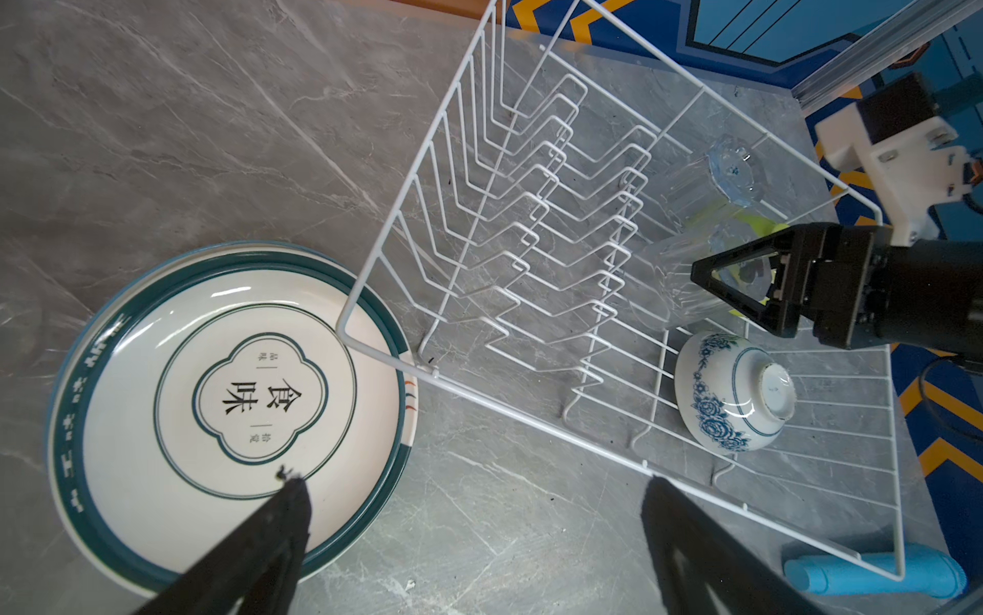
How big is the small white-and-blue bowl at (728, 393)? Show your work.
True size ~ 10.1 cm
Edges: (693, 435), (764, 350)
Size in pixels = sqrt((764 - 693)**2 + (435 - 350)**2) = 111 px
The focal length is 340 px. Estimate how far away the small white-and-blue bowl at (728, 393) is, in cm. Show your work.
Depth = focal length * true size / size in pixels = 340 * 10.1 / 111 = 30.9 cm
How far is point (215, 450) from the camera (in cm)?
21.7
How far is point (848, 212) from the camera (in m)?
0.59
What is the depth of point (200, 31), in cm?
30.3
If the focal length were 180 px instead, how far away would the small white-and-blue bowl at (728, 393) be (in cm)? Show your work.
Depth = focal length * true size / size in pixels = 180 * 10.1 / 111 = 16.4 cm
